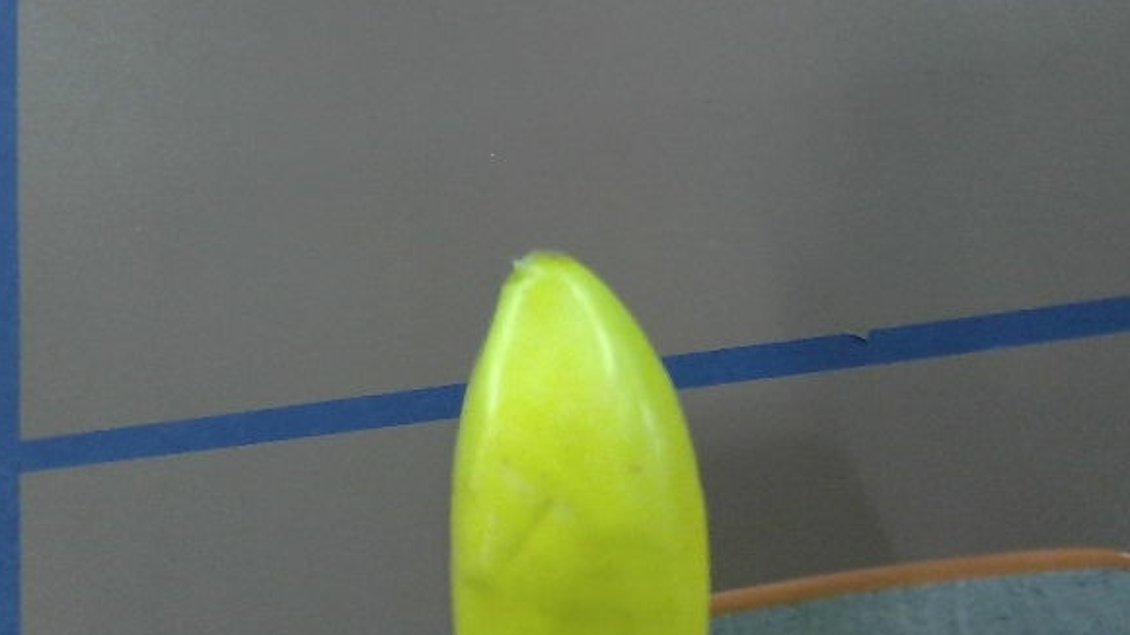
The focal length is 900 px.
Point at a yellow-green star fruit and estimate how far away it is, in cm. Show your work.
Pixel: (577, 507)
Endpoints: (456, 458), (694, 458)
Size in pixels = 694 - 456 = 238 px
Actual size ≈ 3.6 cm
Distance from the camera = focal length × actual size / size in pixels = 900 × 3.6 / 238 = 13.6 cm
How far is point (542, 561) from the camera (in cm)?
12.7
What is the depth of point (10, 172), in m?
0.32
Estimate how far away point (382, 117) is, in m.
0.30
